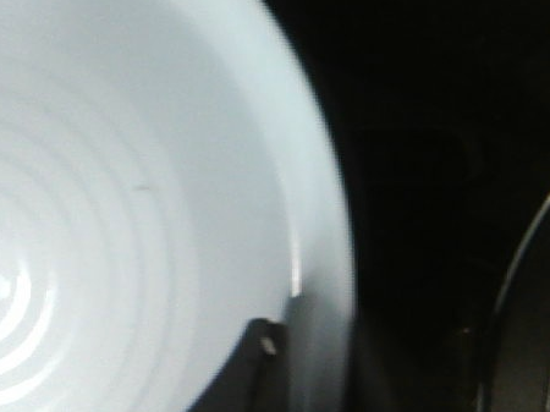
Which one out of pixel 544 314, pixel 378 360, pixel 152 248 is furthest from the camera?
pixel 152 248

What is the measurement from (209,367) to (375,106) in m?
0.066

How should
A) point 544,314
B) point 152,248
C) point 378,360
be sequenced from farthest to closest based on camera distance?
point 152,248
point 544,314
point 378,360

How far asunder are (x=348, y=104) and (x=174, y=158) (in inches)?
1.58

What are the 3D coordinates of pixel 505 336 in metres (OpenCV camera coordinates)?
(0.045, 0.026, 0.117)

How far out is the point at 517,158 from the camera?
124 millimetres

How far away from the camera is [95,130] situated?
0.449 ft

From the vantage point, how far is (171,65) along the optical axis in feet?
0.424

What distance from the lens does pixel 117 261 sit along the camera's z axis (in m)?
0.138

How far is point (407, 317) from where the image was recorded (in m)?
0.130

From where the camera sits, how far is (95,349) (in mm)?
140

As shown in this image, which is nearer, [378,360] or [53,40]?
[378,360]

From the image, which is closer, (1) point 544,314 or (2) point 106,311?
(1) point 544,314

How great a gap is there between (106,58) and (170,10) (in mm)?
18

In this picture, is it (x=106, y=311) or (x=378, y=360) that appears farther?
(x=106, y=311)

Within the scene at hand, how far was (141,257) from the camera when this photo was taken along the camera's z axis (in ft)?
0.447

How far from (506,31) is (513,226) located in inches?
1.61

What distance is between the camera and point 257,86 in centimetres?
12.2

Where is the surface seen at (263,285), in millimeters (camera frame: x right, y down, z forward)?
(-2, 16, 124)

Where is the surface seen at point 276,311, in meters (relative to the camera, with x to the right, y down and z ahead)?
(0.000, 0.021, 0.123)

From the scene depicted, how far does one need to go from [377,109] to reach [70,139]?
0.227ft

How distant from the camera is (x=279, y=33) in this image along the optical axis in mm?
120

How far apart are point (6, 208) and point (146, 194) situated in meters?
0.034
